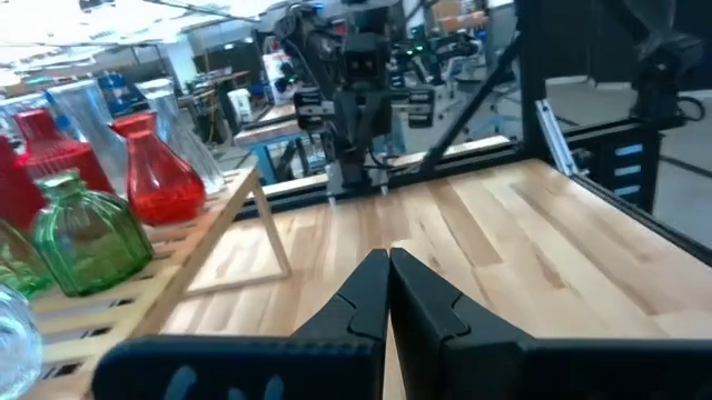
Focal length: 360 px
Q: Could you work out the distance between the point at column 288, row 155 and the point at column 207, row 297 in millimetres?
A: The real-world distance between the point at column 288, row 155 and the point at column 207, row 297 is approximately 2108 millimeters.
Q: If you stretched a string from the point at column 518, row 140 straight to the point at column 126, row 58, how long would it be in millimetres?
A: A straight line from the point at column 518, row 140 to the point at column 126, row 58 would be 5974 millimeters long.
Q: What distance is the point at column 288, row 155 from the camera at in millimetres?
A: The point at column 288, row 155 sits 2560 millimeters from the camera.
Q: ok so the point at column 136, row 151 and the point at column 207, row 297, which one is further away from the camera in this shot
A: When the point at column 136, row 151 and the point at column 207, row 297 are compared by camera distance, the farther is the point at column 207, row 297.
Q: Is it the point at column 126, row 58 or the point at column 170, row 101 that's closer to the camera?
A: Measured from the camera, the closer of the point at column 126, row 58 and the point at column 170, row 101 is the point at column 170, row 101.
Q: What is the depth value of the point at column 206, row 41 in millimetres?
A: The image puts the point at column 206, row 41 at a depth of 4925 millimeters.
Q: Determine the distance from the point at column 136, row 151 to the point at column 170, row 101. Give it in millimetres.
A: The point at column 136, row 151 and the point at column 170, row 101 sit about 92 millimeters from each other.
